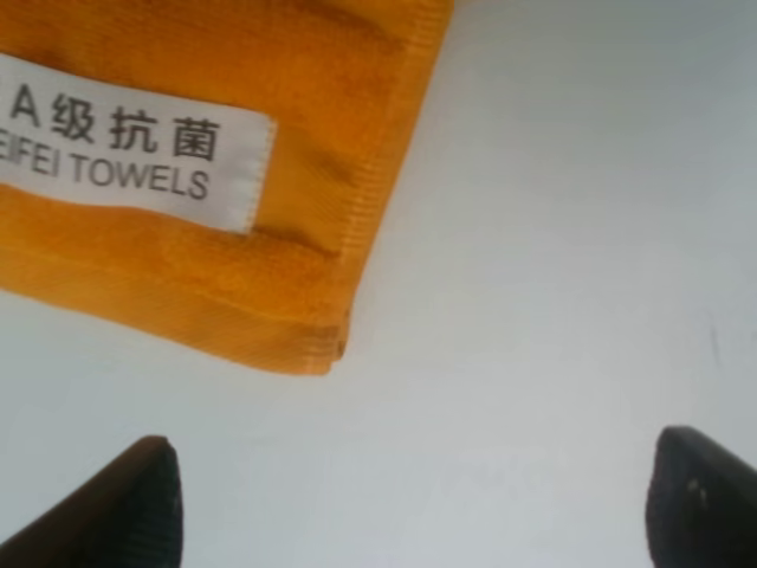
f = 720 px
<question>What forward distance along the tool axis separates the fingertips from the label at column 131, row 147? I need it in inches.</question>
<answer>About 2.2 in, forward only.</answer>
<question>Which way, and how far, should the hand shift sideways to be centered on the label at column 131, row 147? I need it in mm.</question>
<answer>58 mm to the left or so.</answer>
